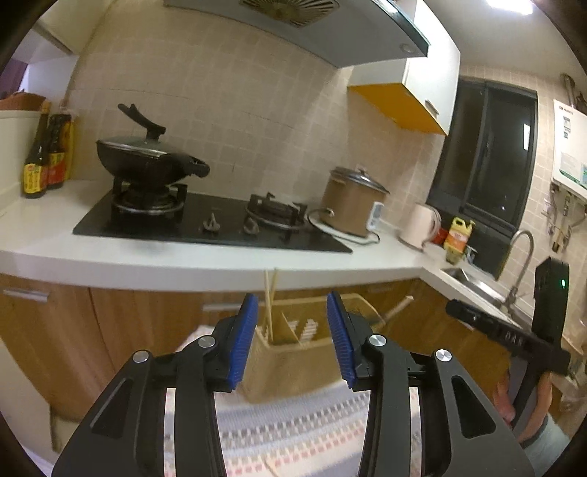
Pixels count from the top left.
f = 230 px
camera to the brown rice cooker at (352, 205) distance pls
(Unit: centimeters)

I'd estimate 83.6 centimeters.

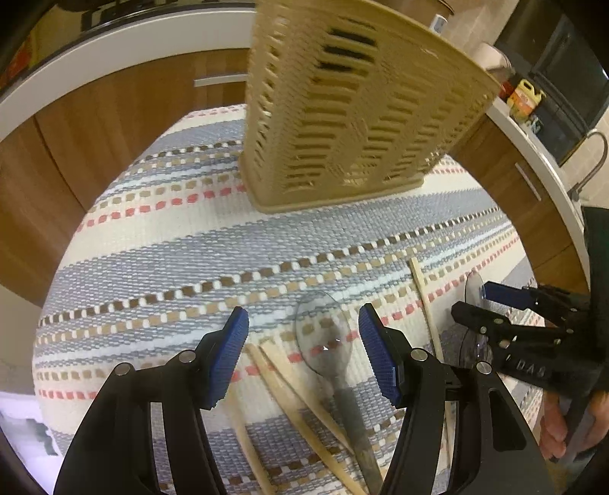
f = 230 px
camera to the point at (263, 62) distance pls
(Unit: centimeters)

I'd estimate 8.2 centimeters.

